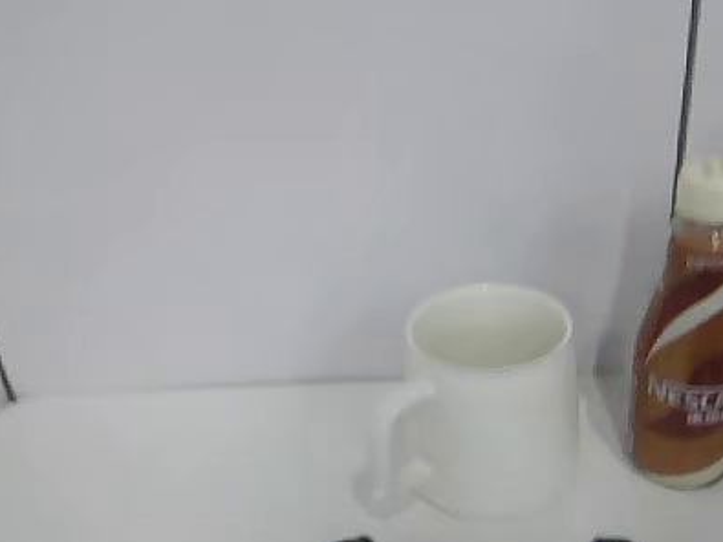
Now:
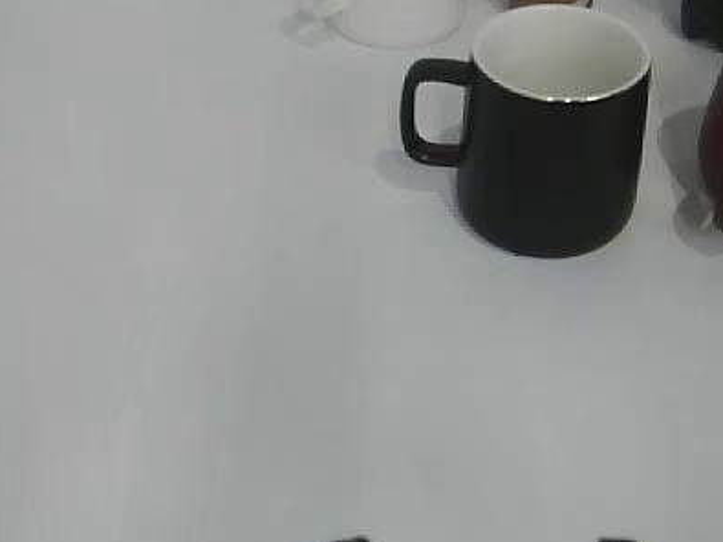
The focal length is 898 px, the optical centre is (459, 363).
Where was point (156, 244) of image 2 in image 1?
out of view
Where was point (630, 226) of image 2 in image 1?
out of view
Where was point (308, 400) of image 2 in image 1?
out of view
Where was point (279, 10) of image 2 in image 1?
[352, 458]
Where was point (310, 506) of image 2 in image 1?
out of view
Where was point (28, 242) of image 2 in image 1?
out of view
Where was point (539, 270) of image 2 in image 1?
out of view
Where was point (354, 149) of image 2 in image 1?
out of view
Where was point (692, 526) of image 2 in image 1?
out of view
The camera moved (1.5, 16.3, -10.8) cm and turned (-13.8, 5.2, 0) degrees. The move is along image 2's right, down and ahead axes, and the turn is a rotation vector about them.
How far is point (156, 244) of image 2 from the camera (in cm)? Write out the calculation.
Same point in image 1: out of view, so can't triangulate
Depth ≈ 42.8 cm
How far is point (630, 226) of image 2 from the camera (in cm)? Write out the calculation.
Same point in image 1: out of view, so can't triangulate
Depth ≈ 44.6 cm
